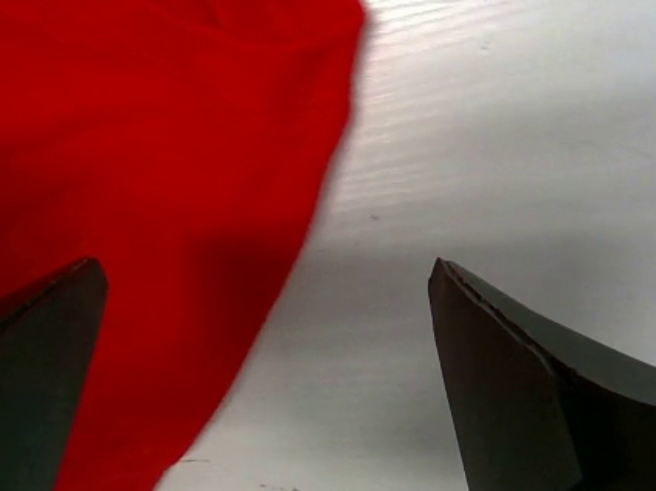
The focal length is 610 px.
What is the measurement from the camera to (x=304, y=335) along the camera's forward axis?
20.4 centimetres

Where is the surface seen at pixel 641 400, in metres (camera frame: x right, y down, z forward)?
(0.035, 0.017, 0.070)

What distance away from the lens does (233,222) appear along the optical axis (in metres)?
0.194

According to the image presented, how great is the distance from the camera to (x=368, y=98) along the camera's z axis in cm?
17.6

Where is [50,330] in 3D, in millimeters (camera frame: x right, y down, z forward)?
(-53, 16, 114)

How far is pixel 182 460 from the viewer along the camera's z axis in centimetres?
23.0

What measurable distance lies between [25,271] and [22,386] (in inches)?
4.88

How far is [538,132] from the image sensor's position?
0.563 ft

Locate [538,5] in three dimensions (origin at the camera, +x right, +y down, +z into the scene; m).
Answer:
(0.056, -0.064, 0.161)

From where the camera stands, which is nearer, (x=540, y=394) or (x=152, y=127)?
(x=540, y=394)

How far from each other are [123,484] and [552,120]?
19.9 centimetres

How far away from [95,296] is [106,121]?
0.073 metres

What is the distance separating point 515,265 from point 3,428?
14.2 centimetres

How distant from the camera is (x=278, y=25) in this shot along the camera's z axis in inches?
6.77

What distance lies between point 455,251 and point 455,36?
63 mm

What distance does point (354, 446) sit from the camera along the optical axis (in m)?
0.215

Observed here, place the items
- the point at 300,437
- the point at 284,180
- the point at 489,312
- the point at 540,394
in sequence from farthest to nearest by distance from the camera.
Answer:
the point at 300,437
the point at 284,180
the point at 489,312
the point at 540,394

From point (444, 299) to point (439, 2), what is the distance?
8.2cm

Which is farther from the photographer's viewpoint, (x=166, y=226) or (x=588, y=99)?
(x=166, y=226)

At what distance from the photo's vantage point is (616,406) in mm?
70

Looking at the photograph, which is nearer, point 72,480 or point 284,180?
point 284,180

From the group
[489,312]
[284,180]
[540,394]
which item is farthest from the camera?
[284,180]

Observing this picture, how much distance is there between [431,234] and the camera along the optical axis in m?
0.186
